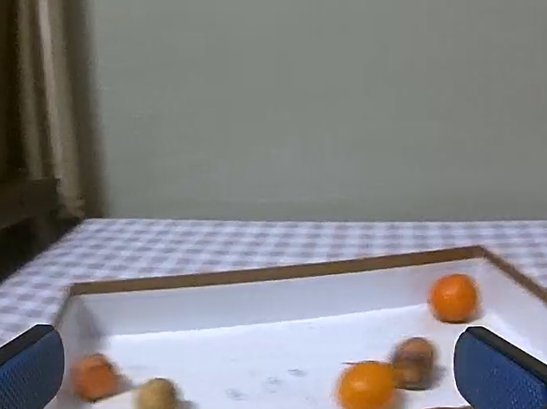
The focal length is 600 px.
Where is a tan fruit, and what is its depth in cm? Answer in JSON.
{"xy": [156, 402], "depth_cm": 32.0}
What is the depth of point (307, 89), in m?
0.73
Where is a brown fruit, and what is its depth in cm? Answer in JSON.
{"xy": [413, 363], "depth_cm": 34.1}
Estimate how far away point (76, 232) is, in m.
0.73
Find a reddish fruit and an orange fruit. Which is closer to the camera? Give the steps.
Reddish fruit: pixel (96, 375), depth ~ 35.0 cm
Orange fruit: pixel (452, 298), depth ~ 42.2 cm
Depths: 35.0 < 42.2
Closer to the camera: reddish fruit
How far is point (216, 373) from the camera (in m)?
0.39
